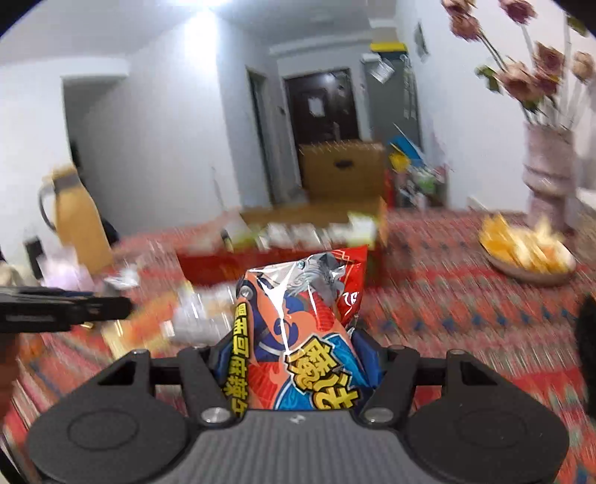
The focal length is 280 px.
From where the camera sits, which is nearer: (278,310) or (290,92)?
(278,310)

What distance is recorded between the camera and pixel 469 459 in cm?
3.6

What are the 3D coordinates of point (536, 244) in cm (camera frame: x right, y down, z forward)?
(37.1, -3.9, 31.3)

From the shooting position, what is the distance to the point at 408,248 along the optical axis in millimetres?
460

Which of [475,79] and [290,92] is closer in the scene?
[475,79]

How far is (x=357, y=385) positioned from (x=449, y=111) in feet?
6.30

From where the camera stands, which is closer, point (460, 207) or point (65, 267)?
point (65, 267)

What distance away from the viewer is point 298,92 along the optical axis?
4.08m

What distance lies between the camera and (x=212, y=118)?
8.290ft

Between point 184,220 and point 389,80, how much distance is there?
2893 millimetres

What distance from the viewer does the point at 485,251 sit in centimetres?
35.7

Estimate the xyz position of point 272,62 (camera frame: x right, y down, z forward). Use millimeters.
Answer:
(-446, -3459, 3689)

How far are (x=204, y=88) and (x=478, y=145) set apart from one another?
104.85 inches

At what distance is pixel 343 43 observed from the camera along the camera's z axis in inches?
132.22

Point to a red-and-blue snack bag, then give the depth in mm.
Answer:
(302, 335), 112 mm

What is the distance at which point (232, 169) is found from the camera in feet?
9.06

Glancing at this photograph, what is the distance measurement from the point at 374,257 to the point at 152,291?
1.281ft

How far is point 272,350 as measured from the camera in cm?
10.9
